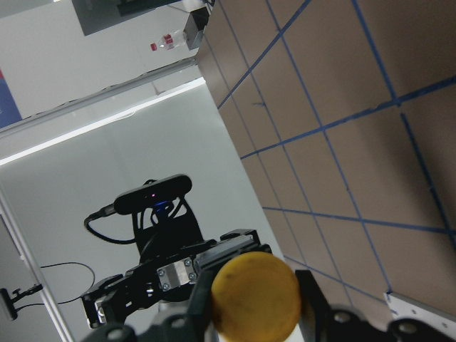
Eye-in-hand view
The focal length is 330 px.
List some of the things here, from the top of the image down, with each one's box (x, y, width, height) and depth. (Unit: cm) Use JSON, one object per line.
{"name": "gray box", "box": [184, 6, 25, 44], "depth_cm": 130.0}
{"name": "clear bottle", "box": [150, 30, 37, 21], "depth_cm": 150.0}

